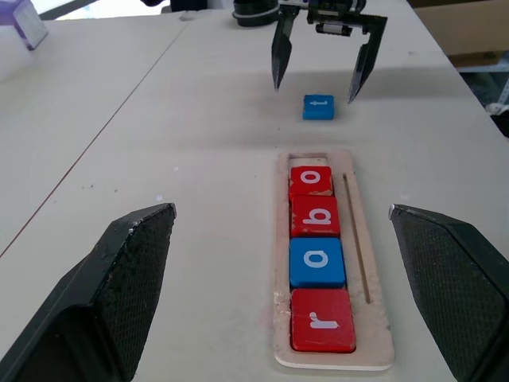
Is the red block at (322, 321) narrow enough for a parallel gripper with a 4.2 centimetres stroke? Yes.
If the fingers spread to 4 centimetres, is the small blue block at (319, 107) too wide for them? No.
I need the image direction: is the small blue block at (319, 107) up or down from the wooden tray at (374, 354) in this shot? Up.
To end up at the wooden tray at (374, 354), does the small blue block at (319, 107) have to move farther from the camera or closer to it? Closer.
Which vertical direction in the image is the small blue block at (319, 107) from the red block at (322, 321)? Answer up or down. Up.
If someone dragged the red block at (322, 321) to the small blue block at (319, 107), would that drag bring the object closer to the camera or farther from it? Farther.
